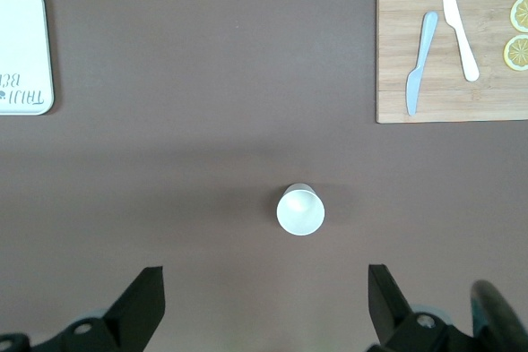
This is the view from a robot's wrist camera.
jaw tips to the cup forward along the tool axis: 16.0 inches
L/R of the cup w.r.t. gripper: right
